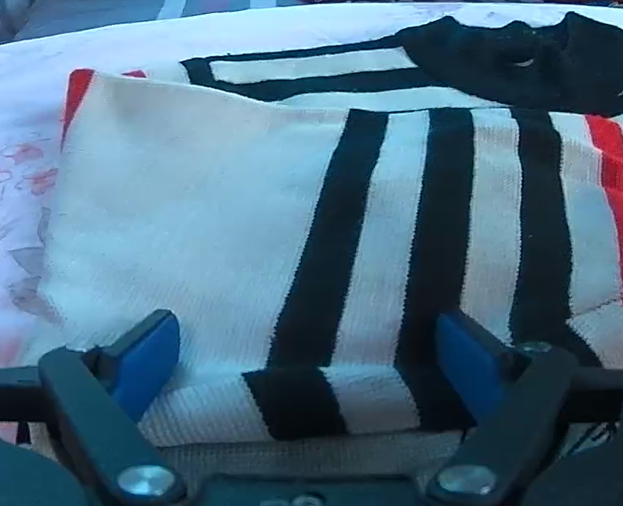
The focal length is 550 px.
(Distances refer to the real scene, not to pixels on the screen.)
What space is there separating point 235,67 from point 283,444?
0.698ft

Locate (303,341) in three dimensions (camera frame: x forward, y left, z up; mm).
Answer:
(162, 3, -27)

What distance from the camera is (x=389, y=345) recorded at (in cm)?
16.0

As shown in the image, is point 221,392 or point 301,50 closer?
point 221,392

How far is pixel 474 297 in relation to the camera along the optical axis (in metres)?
0.169

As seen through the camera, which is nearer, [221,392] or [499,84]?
[221,392]

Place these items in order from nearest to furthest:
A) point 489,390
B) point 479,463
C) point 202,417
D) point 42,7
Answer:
point 479,463 < point 489,390 < point 202,417 < point 42,7

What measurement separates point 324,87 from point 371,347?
15.8cm

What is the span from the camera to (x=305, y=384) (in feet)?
0.474

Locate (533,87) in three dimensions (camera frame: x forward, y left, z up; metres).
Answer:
(0.264, -0.119, 0.086)

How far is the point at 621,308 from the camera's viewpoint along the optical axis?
160 mm

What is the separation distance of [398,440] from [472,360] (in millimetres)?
35

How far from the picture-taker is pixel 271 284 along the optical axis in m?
0.178

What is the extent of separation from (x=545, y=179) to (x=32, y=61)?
0.331m

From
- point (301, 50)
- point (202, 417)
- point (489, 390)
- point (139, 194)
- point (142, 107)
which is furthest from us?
point (301, 50)

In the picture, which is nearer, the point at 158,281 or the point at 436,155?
the point at 158,281

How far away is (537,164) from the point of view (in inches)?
8.09

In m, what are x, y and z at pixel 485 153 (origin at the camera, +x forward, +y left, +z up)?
(0.210, -0.070, 0.039)

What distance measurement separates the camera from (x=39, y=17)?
3.770 feet

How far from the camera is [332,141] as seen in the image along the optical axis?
0.753ft

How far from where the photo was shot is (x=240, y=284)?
7.01 inches

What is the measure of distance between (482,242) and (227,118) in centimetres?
13.0

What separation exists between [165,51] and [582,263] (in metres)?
0.267
